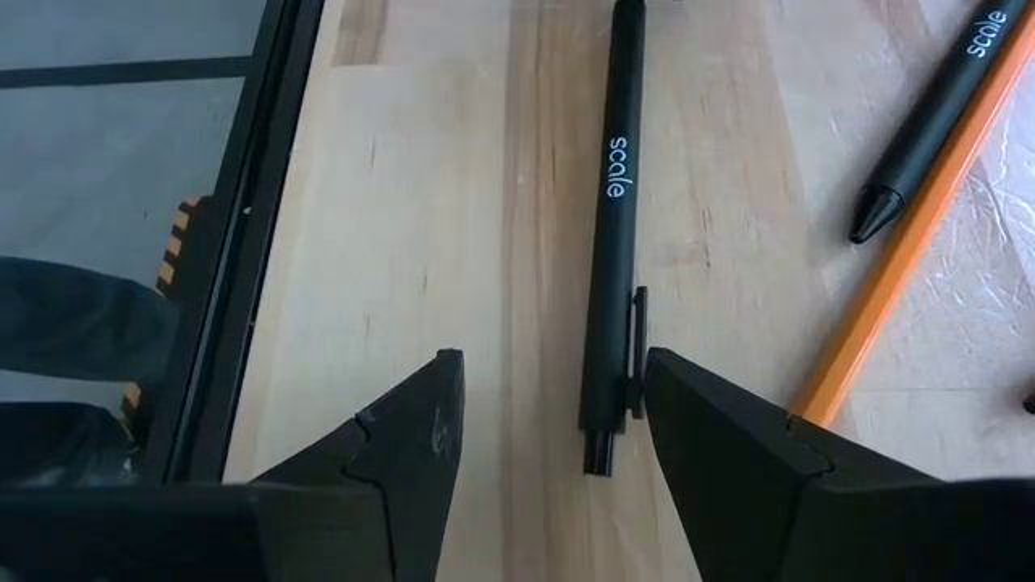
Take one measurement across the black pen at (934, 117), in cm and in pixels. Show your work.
Actual size ≈ 1.0 cm
Edges: (915, 105), (952, 128)
Apparent size = √((952 - 915)² + (128 - 105)²) = 44 px
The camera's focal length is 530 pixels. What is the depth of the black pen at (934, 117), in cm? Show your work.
Distance = focal length × actual size / apparent size = 530 × 1.0 / 44 = 12.0 cm
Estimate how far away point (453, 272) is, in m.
0.134
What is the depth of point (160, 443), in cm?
12.2
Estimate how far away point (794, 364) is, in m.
0.118
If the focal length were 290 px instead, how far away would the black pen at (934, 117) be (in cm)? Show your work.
Distance = focal length × actual size / apparent size = 290 × 1.0 / 44 = 6.6 cm
